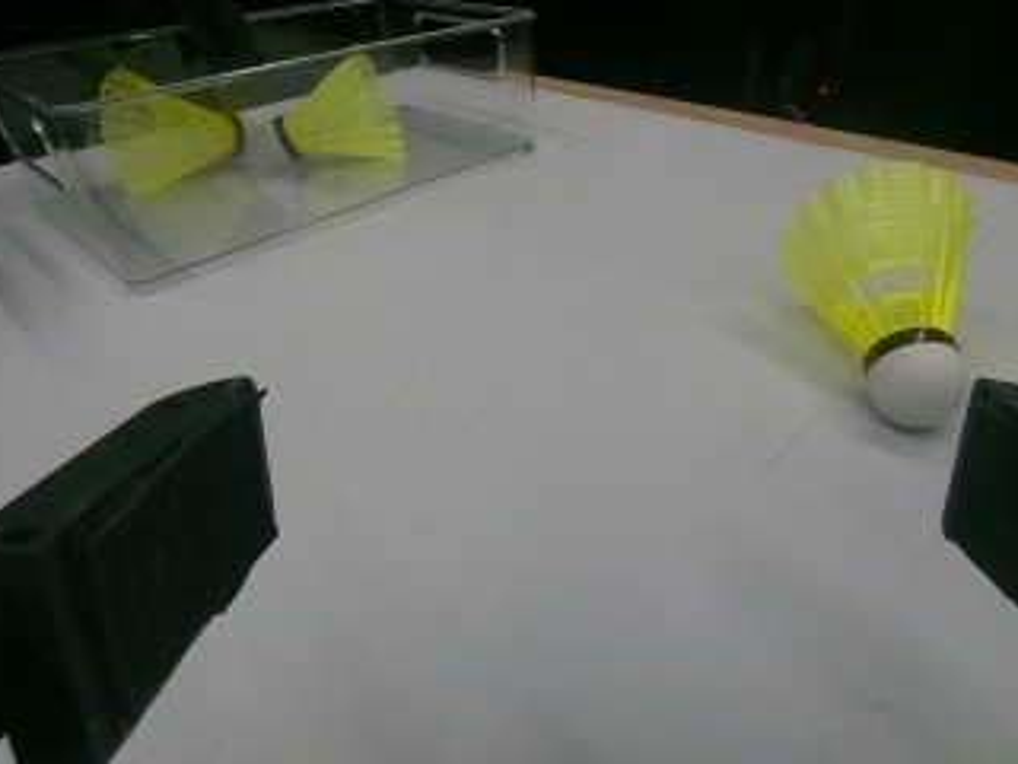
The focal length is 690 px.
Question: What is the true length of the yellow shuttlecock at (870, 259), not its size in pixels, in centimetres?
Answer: I'd say 7.6 cm.

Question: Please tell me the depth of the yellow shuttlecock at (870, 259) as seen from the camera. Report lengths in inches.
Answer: It's roughly 8.6 in from the lens.

